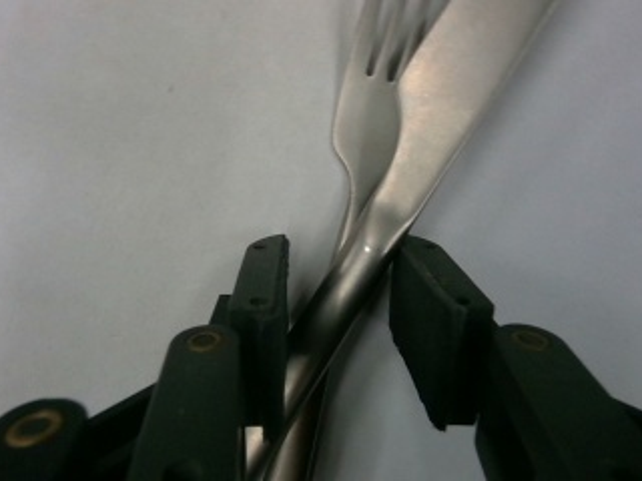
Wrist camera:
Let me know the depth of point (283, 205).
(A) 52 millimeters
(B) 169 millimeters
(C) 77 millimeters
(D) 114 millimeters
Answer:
D
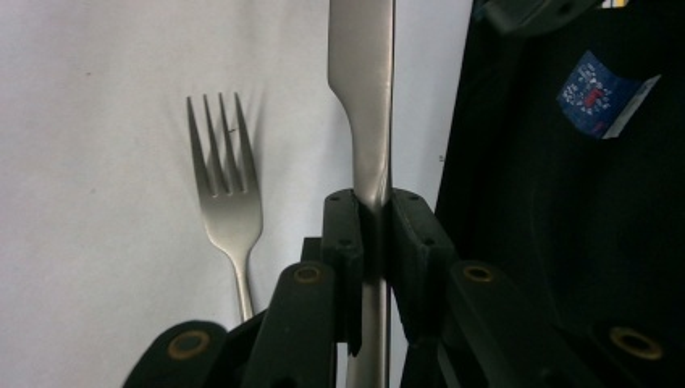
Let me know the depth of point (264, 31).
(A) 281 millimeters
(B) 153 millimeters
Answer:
B
